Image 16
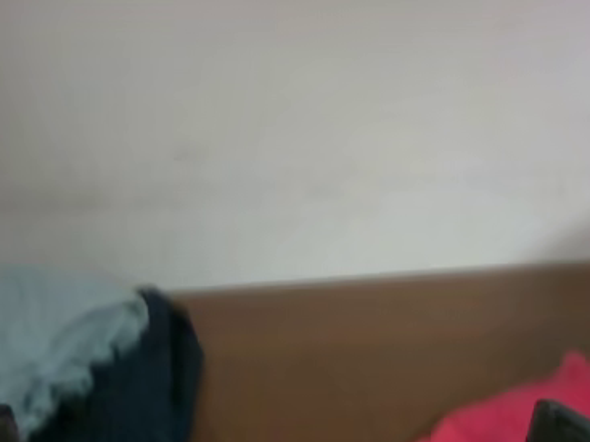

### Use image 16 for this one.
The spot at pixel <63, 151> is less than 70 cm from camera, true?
Yes

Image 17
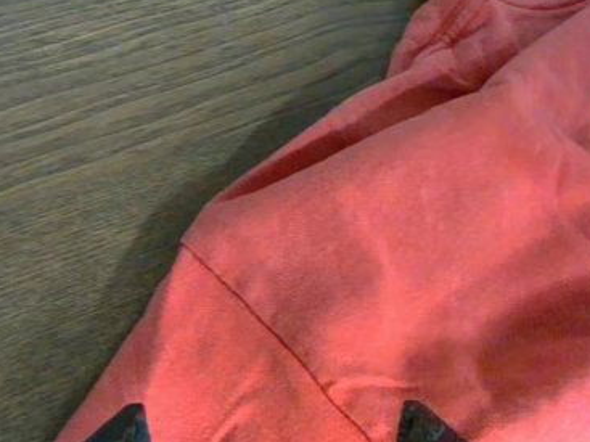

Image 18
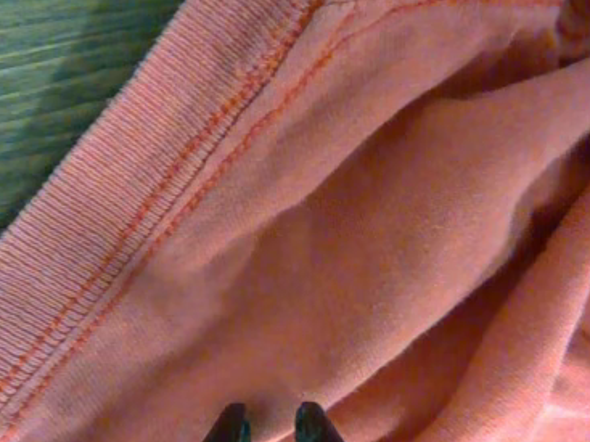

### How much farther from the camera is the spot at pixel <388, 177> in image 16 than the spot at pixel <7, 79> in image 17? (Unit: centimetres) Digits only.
45.7

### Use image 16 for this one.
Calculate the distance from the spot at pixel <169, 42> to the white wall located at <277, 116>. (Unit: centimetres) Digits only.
13.7

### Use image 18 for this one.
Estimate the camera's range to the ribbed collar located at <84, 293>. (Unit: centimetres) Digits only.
9.2

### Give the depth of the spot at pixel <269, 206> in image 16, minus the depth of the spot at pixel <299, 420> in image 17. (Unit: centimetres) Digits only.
47.8

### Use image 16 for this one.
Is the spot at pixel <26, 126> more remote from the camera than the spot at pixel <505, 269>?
No

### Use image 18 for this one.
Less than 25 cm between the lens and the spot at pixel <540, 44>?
Yes

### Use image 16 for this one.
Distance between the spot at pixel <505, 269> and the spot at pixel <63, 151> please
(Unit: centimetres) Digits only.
55.1

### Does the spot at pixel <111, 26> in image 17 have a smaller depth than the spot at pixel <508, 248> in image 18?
No

